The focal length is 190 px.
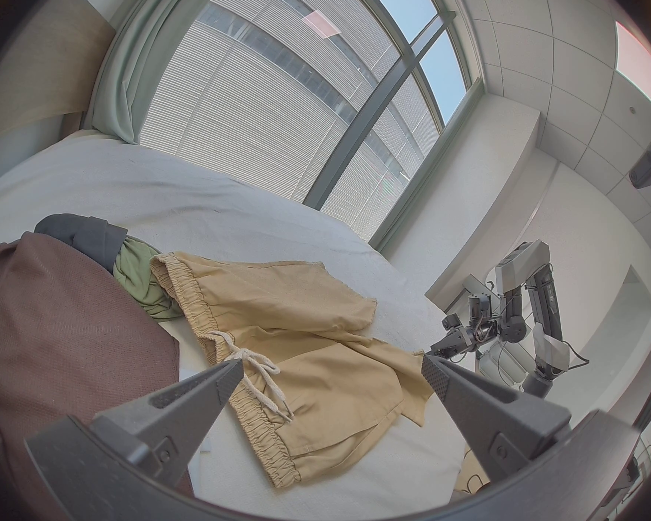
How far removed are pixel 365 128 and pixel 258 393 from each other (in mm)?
1629

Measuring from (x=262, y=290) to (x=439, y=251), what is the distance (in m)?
2.094

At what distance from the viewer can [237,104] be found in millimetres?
842

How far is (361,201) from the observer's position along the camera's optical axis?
1.845 m

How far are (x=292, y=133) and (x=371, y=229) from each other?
1374mm

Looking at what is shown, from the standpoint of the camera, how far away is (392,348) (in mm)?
379

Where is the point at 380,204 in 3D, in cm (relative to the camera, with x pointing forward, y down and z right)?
(201.9, -61.4, 60.1)

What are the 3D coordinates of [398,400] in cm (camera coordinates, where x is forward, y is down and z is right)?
(26.4, 23.7, 12.3)

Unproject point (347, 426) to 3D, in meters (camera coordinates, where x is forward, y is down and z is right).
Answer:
(0.200, 0.217, 0.028)

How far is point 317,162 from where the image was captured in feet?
4.615

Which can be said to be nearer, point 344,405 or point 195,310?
point 195,310

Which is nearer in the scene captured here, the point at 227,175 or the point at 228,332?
the point at 228,332

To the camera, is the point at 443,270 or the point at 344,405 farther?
the point at 443,270

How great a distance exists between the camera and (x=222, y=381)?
6.9 centimetres

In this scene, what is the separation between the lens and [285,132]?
3.656ft

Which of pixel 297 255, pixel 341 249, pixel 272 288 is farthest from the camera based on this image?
pixel 341 249

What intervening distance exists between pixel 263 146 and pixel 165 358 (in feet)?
4.212

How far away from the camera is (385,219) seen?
2.113 m

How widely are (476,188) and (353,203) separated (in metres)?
1.338

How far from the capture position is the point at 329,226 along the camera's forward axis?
48.80 inches

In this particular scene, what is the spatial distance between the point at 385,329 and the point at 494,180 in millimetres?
2103

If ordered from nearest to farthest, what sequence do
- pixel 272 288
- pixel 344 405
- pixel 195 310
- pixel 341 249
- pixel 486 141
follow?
pixel 195 310 < pixel 344 405 < pixel 272 288 < pixel 341 249 < pixel 486 141

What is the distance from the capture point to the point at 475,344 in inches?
13.21
